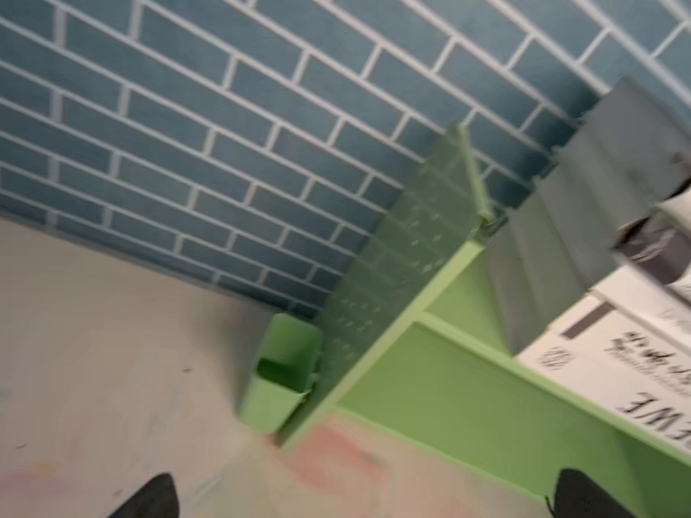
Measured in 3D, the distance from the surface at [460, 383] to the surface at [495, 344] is twenty-one centimetres.
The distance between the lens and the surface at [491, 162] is forty-eight centimetres.
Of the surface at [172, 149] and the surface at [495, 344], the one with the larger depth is the surface at [172, 149].
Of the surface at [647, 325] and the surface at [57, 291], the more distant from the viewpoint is the surface at [57, 291].
